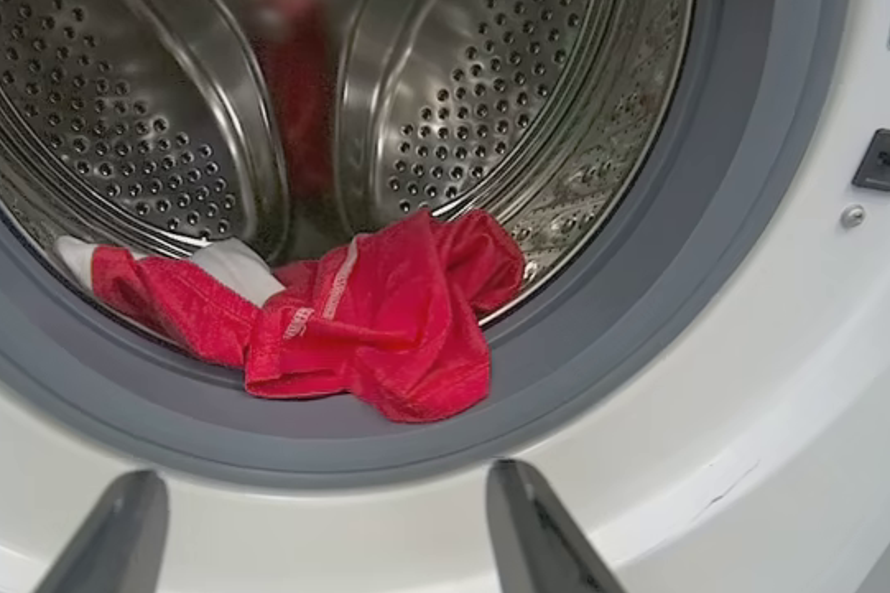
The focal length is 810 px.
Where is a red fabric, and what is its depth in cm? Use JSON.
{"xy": [369, 330], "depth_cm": 35.7}
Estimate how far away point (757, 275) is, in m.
0.304
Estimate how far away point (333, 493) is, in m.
0.341
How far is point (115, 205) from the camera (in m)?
0.538
